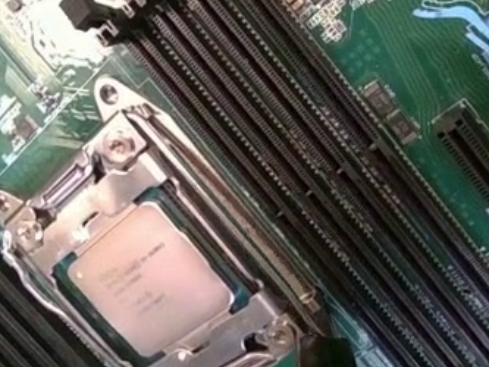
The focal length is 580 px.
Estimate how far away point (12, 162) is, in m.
0.18
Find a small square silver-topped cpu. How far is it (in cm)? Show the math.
Position in the image: (147, 279)
Opposite edges: (108, 234), (191, 330)
Apparent size = √((191 - 108)² + (330 - 234)²) = 127 px
Actual size ≈ 3.8 cm
Distance = focal length · actual size / apparent size = 580 · 3.8 / 127 = 17.4 cm
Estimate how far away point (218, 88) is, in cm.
14.6
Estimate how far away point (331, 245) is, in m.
0.15
